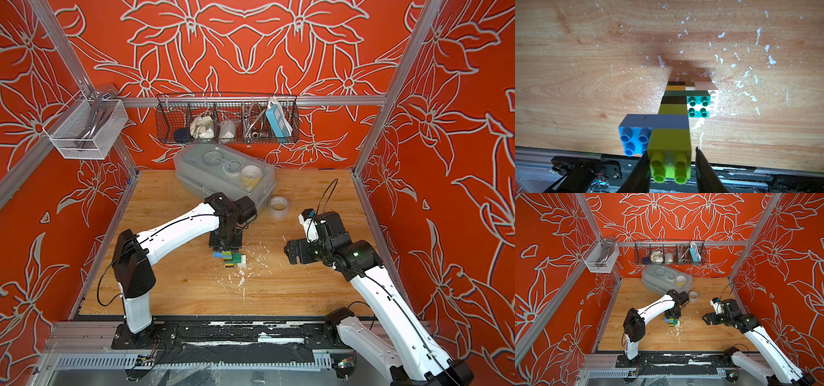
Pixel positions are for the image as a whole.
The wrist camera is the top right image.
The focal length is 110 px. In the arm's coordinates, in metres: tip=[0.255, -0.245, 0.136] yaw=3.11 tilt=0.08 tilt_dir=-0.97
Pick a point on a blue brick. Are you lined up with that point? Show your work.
Blue brick: pixel (635, 138)
Going straight down, the gripper lands at: (671, 154)
Error right in the image ≈ -0.030 m
Error up in the image ≈ 0.017 m
Image right, in the arm's axes = (cos(yaw), sin(yaw)) = (cos(3.11), sin(3.11)) = (-1.000, 0.032)
Image up, in the arm's axes = (-sin(yaw), cos(yaw)) = (-0.032, -1.000)
Move = error right × image right + error up × image up = -0.030 × (-1.000, 0.032) + 0.017 × (-0.032, -1.000) = (0.029, -0.018) m
Goal = tip + move = (0.255, -0.245) + (0.029, -0.018) = (0.284, -0.263) m
Distance to move = √(0.029² + (-0.018)²) = 0.034 m
Lined up (within 0.02 m)? 0.034 ≥ 0.02, so no
